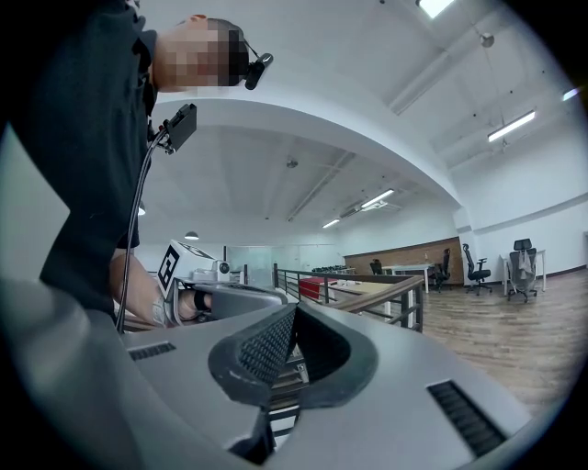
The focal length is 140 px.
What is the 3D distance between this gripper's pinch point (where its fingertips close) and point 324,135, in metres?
1.211

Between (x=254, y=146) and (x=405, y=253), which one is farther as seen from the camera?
(x=405, y=253)

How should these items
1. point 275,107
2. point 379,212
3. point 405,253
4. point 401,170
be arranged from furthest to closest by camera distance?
1. point 379,212
2. point 405,253
3. point 401,170
4. point 275,107

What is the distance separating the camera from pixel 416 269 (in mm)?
3379

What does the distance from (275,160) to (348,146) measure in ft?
7.640

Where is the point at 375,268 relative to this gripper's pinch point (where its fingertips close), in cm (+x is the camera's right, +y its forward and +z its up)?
(259.3, 408.7, -105.8)

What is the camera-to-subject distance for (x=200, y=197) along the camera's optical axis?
162.45 inches

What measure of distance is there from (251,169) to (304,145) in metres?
1.459

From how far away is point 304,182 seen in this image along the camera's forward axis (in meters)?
3.884

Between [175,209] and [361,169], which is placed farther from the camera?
[175,209]

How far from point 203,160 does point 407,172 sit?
12.549 feet

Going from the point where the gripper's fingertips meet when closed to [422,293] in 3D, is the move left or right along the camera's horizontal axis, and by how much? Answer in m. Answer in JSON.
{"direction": "right", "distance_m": 1.021}

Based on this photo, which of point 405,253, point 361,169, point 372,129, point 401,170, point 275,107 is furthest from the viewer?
point 405,253

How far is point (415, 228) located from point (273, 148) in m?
4.774

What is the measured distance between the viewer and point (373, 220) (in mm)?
5393

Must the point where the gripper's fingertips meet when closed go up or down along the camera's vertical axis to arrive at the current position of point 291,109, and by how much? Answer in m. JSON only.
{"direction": "up", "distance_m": 0.889}

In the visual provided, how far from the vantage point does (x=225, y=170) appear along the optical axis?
3069 millimetres

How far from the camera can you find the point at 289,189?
167.33 inches

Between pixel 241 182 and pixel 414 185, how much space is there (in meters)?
5.250

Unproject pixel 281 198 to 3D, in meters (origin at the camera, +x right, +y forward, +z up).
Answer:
(-0.562, 4.790, 1.291)

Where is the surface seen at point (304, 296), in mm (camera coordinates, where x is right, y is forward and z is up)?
(173, 3222, -1516)

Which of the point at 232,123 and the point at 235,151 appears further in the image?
the point at 235,151

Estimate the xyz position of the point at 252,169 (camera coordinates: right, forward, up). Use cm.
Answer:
(-113.4, 319.0, 165.2)

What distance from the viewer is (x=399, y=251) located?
14.222 ft

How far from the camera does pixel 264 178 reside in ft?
11.842

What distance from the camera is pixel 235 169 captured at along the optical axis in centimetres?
310.7

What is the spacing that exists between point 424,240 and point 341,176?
328.4 cm
